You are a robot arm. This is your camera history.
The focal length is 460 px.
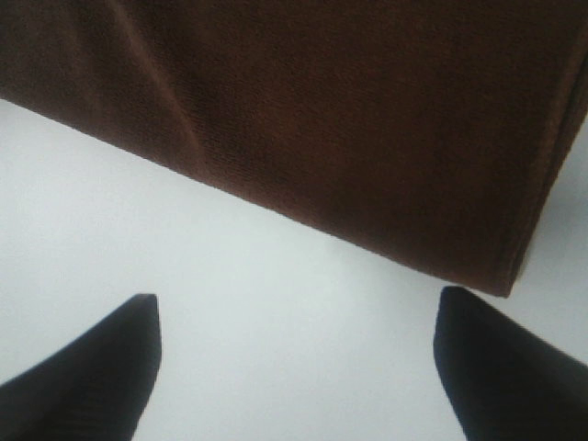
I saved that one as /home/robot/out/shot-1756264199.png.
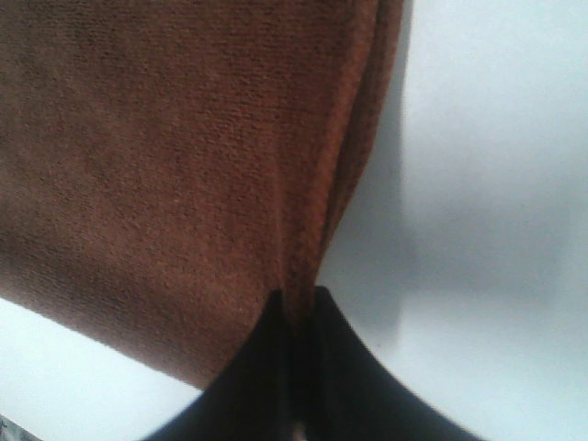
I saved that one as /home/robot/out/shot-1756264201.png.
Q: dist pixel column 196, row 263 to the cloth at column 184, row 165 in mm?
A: 33
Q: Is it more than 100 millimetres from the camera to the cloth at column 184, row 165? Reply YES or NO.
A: YES
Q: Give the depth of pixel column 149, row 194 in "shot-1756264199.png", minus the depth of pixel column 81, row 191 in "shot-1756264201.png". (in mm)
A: 60
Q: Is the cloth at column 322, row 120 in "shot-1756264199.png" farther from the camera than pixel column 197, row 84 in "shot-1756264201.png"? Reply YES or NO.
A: YES
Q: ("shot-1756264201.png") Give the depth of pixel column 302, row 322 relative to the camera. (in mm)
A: 102
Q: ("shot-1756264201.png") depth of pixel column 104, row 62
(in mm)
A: 144
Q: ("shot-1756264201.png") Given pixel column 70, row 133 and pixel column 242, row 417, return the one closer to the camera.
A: pixel column 242, row 417
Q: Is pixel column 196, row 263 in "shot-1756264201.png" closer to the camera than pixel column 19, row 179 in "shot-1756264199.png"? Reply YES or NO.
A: YES
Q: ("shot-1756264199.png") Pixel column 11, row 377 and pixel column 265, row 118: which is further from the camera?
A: pixel column 11, row 377
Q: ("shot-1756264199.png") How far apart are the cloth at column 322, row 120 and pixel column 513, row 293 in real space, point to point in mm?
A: 96
